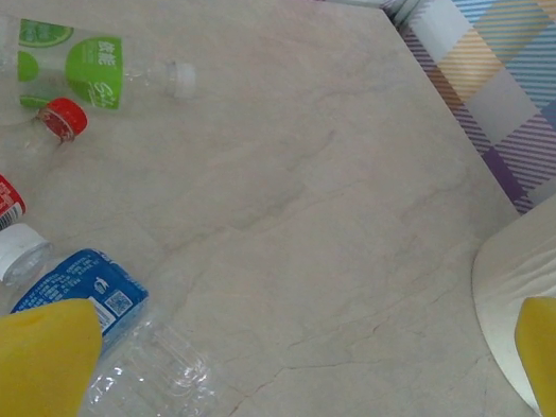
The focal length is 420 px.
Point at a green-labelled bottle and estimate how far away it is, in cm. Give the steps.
Location: (77, 67)
Edge pixels: (84, 107), (89, 31)
Size in pixels = √((89 − 84)² + (107 − 31)²) = 76 px
True size ≈ 6.2 cm
Depth = focal length × true size ÷ size in pixels = 420 × 6.2 ÷ 76 = 34.3 cm
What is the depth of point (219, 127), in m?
0.416
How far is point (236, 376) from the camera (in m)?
0.295
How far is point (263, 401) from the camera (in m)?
0.294
